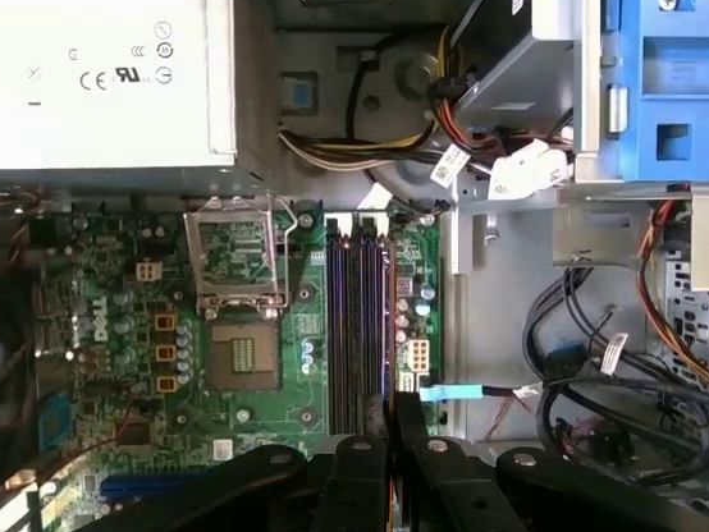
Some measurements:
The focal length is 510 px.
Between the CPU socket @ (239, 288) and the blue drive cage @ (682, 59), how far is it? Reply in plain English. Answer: Roughly 23.1 cm in a straight line.
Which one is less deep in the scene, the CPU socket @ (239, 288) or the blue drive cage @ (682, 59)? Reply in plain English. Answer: That's the blue drive cage.
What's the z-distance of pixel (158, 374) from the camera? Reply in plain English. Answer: Somewhere near 30.2 cm.
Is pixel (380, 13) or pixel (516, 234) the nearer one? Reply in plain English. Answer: Going with pixel (380, 13).
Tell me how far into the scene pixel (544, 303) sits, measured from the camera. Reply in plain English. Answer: Its depth is about 31.7 cm.
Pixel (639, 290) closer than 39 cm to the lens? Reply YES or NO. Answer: YES
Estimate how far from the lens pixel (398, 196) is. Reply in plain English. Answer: Estimated at 31.1 cm.
